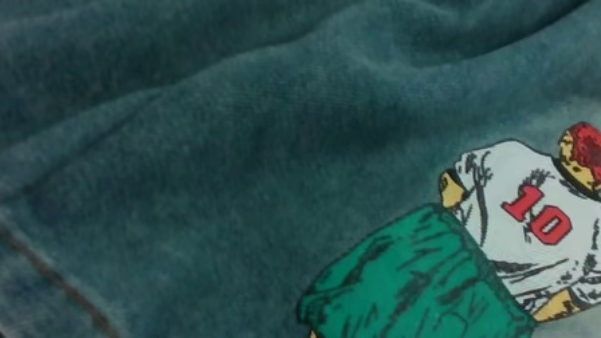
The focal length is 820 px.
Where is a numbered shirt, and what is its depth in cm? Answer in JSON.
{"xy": [543, 234], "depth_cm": 24.4}
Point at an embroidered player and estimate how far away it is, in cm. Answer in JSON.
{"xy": [446, 291], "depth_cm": 22.0}
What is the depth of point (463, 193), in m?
0.239
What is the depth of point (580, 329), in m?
0.235
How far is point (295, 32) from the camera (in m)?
0.236
